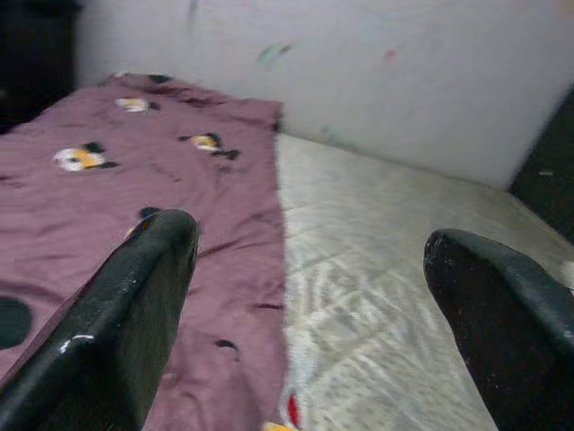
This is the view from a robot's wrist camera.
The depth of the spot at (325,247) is 828 mm.
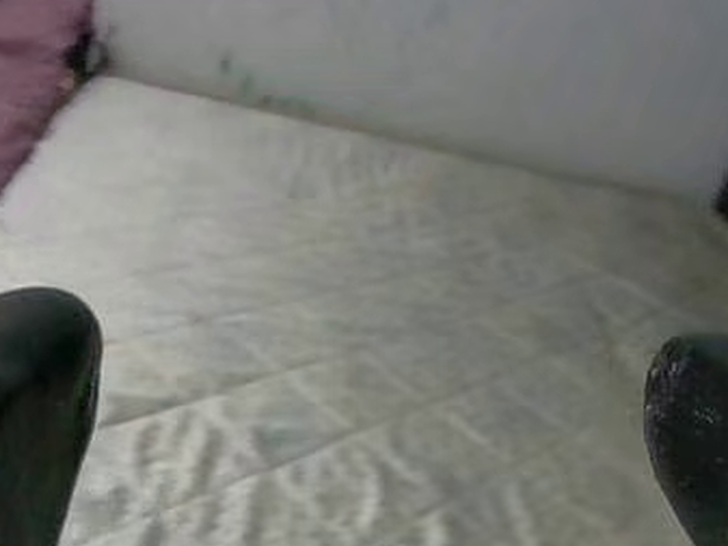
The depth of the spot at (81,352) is 90 mm.
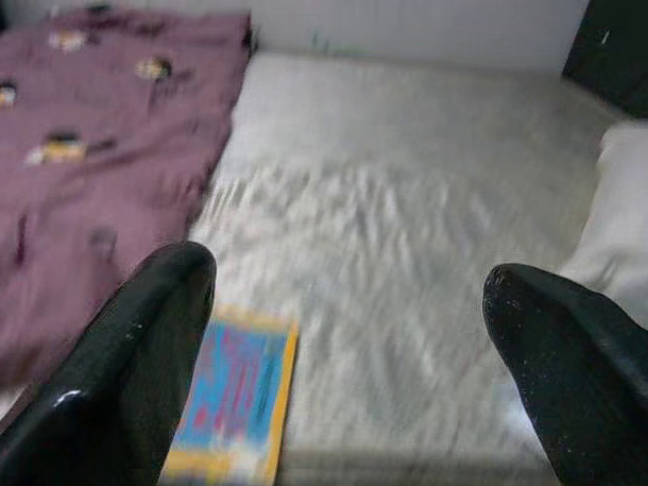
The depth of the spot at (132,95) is 941 mm.
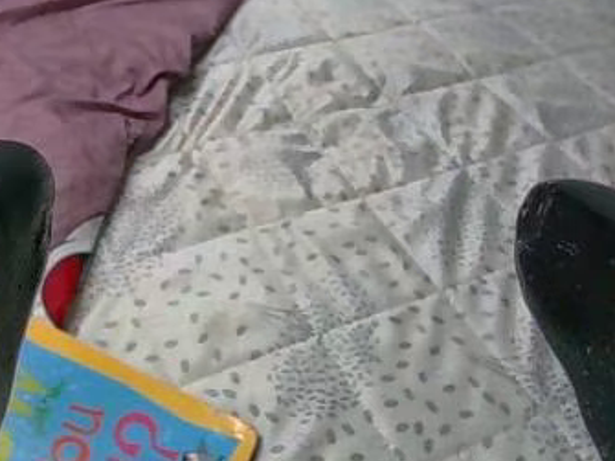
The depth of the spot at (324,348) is 485 mm.
